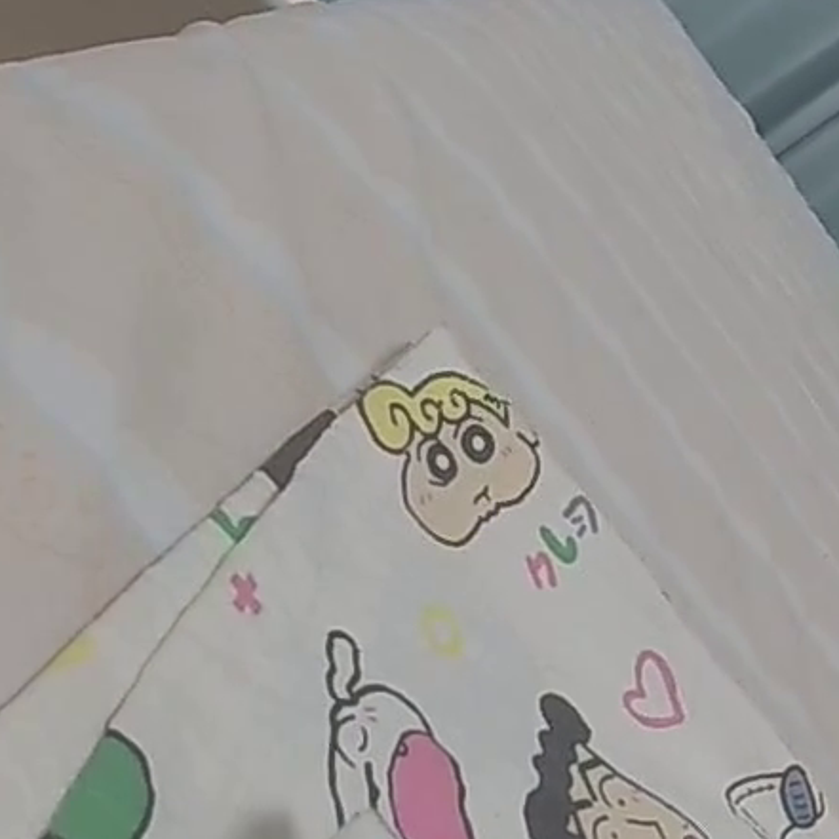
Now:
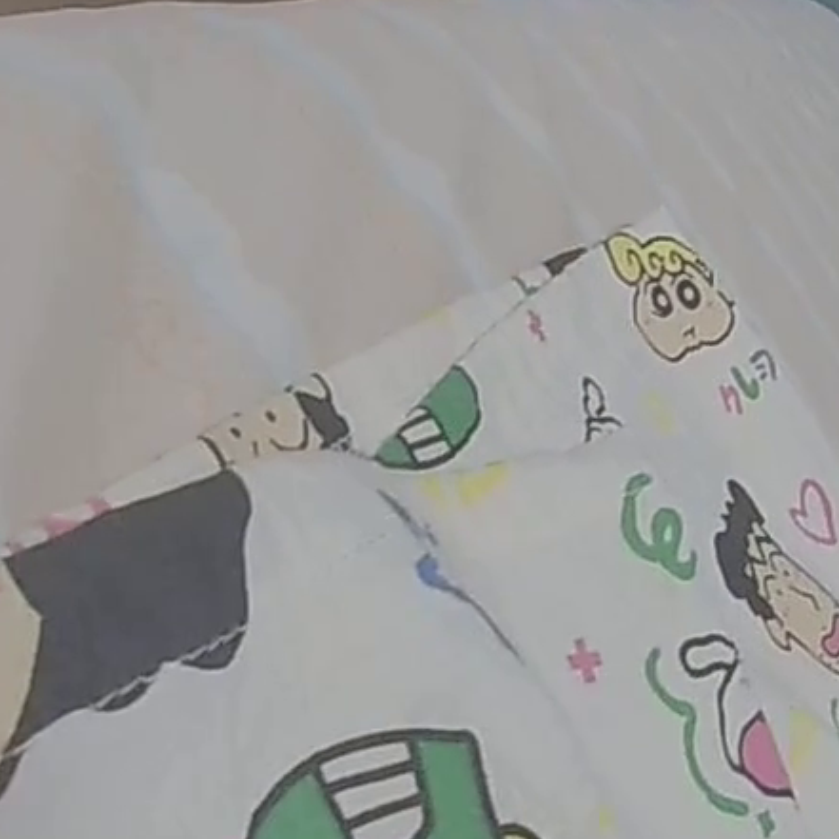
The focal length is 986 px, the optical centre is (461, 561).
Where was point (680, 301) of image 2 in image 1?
[466, 456]
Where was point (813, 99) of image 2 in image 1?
[632, 96]
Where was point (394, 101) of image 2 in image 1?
[42, 259]
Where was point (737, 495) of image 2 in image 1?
[554, 714]
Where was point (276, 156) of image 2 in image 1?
out of view
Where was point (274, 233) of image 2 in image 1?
out of view
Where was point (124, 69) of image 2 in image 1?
out of view
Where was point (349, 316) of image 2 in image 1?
out of view
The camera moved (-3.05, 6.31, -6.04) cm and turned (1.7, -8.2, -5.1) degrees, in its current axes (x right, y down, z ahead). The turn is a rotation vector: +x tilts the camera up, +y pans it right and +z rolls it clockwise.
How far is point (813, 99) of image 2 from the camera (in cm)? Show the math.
In image 1: (632, 96)
Lens distortion: too large to triangulate
Estimated depth ≈ 68.2 cm
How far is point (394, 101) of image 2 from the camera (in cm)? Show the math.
In image 1: (42, 259)
Lens distortion: too large to triangulate
Estimated depth ≈ 24.4 cm
